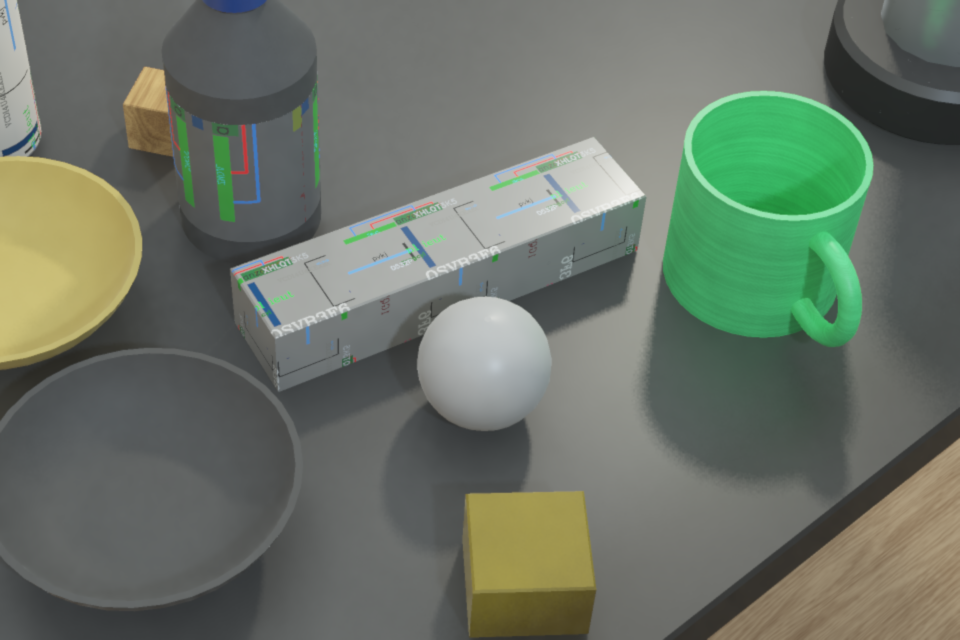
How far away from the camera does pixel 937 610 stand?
1.708 m

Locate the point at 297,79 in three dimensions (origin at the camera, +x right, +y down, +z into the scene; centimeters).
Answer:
(-7.8, -10.2, 73.4)

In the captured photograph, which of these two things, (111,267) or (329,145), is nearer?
(111,267)

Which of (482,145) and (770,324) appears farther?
(482,145)

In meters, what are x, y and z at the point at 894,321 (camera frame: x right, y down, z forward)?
(0.191, 0.001, 0.795)

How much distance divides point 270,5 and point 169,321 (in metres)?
0.151

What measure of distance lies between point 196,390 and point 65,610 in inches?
4.23

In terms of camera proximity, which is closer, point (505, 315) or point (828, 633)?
point (505, 315)

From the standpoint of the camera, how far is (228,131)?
73.8 centimetres

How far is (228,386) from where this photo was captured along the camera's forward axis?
0.720 m

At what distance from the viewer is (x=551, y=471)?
72.9 centimetres

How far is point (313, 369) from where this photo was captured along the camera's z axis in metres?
0.751

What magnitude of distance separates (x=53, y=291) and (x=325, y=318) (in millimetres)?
136

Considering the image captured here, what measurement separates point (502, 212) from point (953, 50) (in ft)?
0.834

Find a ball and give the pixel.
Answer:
[484,363]

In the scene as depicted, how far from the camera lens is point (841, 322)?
0.733m

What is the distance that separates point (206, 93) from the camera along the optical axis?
0.725 metres

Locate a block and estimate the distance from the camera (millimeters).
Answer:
(528, 564), 657 millimeters

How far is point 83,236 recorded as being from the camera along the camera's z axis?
0.792 meters
